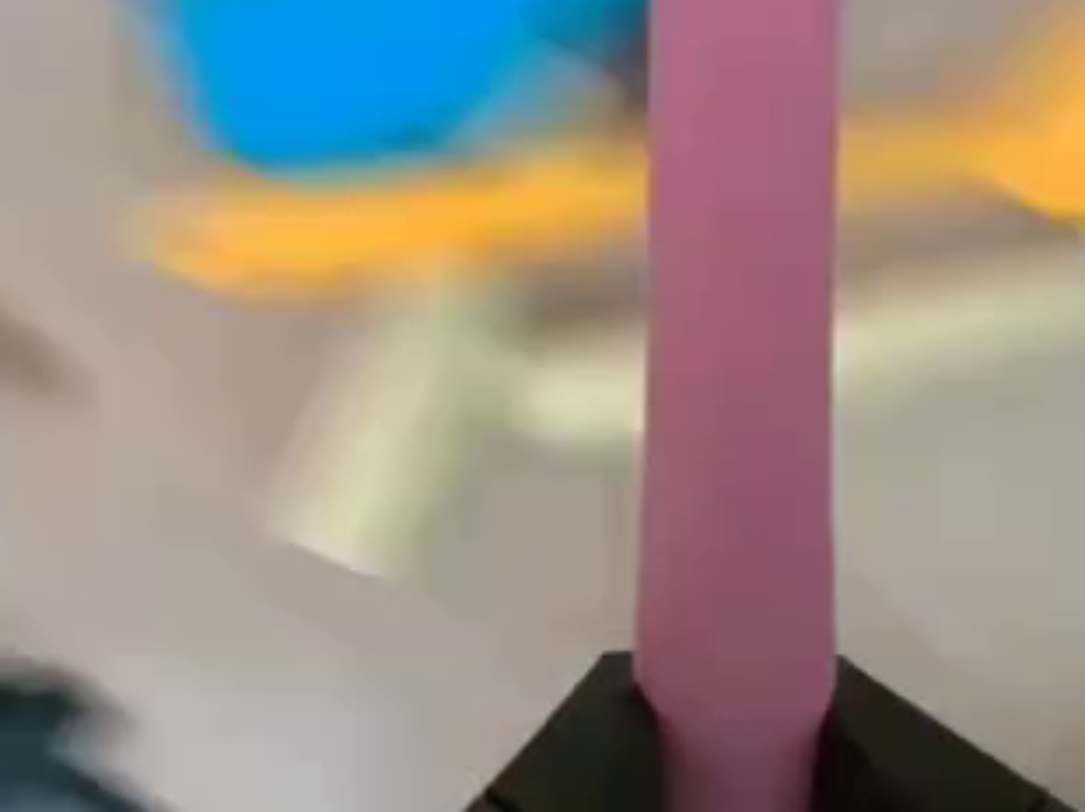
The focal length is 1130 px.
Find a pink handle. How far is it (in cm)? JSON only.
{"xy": [736, 540], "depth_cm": 9.0}
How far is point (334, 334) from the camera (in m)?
0.224
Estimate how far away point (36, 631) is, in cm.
27.6
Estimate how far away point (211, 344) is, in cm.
22.9
